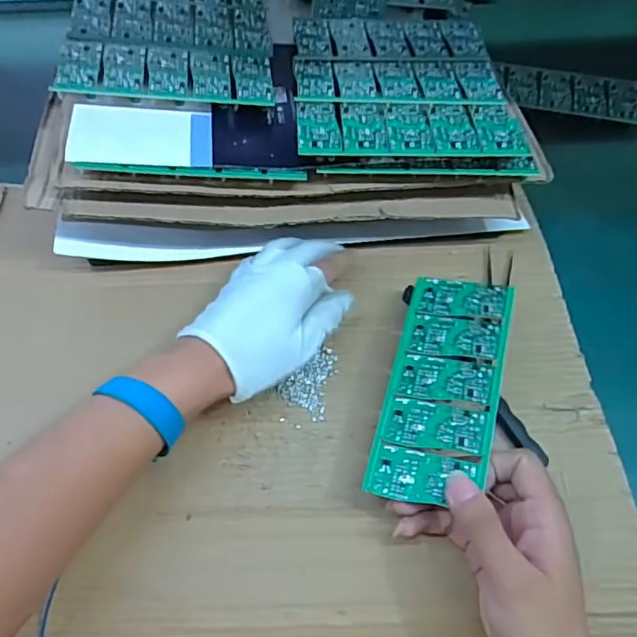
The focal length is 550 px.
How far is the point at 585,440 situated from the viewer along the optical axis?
1.341 ft

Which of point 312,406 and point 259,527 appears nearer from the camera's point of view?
point 259,527

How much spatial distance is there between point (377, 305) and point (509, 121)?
18.3 cm

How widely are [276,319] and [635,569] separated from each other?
0.287m

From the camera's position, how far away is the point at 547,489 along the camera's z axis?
1.070 ft

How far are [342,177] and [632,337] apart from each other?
0.305 m

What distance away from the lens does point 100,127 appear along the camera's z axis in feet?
1.394

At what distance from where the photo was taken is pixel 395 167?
447 millimetres

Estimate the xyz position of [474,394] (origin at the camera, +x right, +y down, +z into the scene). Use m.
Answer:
(0.106, 0.052, 0.377)

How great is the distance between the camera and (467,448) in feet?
1.172

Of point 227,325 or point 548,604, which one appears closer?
point 548,604

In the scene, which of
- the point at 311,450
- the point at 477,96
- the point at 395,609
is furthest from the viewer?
the point at 477,96

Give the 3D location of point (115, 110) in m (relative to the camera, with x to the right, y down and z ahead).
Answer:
(-0.167, -0.171, 0.440)

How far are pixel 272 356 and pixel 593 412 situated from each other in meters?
0.243

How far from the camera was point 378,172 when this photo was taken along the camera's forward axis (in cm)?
45.0

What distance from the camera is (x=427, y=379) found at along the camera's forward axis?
1.282 ft

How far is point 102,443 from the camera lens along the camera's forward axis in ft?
1.065

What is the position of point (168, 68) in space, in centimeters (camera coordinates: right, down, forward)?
(-12.8, -21.3, 45.8)

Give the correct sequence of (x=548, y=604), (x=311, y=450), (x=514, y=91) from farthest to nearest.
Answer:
1. (x=514, y=91)
2. (x=311, y=450)
3. (x=548, y=604)

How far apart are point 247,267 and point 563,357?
0.260 meters

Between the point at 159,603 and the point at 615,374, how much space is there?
436 millimetres

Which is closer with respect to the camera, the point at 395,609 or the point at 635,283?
the point at 395,609

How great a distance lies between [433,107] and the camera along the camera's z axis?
0.461 meters
